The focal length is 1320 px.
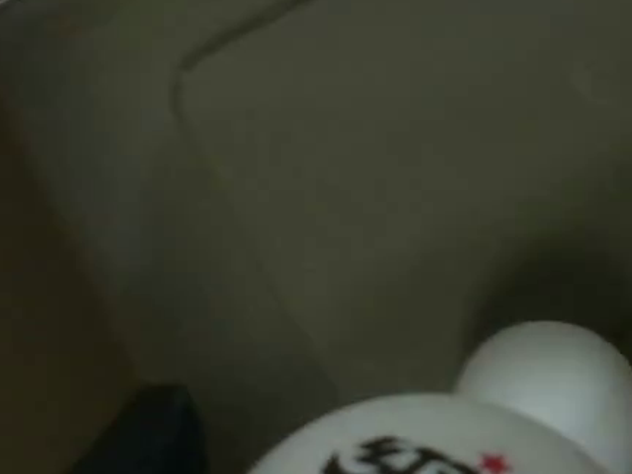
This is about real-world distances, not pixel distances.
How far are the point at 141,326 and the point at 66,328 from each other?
1.8 centimetres

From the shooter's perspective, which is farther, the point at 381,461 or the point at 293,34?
the point at 293,34

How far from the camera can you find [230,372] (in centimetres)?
28.9

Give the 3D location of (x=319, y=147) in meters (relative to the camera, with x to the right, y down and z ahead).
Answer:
(0.001, -0.020, 0.294)

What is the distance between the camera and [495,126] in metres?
0.294

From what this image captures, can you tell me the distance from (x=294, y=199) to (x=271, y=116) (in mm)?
20

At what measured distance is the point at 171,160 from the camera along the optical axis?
29.4 centimetres

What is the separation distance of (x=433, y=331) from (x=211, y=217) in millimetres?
55

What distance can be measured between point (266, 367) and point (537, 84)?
87 millimetres

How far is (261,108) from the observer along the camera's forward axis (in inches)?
11.60

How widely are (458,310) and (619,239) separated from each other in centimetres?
3.9

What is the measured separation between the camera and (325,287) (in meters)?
0.290

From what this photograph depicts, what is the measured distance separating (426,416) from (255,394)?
19.0cm

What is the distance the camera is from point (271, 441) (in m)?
0.287

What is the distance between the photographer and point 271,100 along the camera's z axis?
29.5 cm

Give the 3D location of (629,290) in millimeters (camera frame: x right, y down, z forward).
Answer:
(69, 12, 290)

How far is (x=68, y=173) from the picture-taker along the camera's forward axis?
293 millimetres

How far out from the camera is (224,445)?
28.8 cm

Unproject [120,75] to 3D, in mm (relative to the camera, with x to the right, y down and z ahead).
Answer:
(-43, -36, 295)
